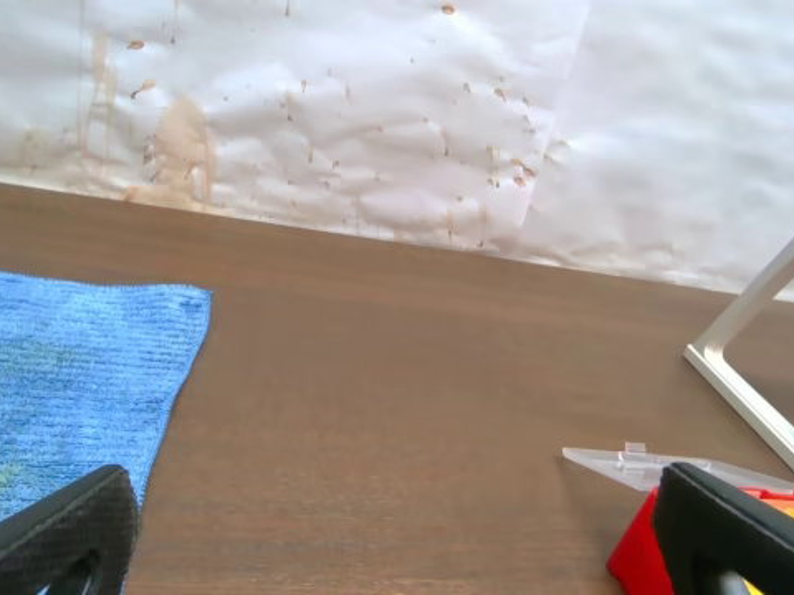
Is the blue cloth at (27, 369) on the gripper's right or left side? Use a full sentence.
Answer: The blue cloth at (27, 369) lies to the gripper's left.
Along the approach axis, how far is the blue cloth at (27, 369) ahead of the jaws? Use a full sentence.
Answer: Moving straight along its axis, the tool tip reaches the level of the blue cloth at (27, 369) after 7.6 in.
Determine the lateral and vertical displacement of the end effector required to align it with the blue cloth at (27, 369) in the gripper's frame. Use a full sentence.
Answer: The alignment correction needed for the blue cloth at (27, 369) in the gripper's own frame is 9.3 in to the left and 4.5 in down.
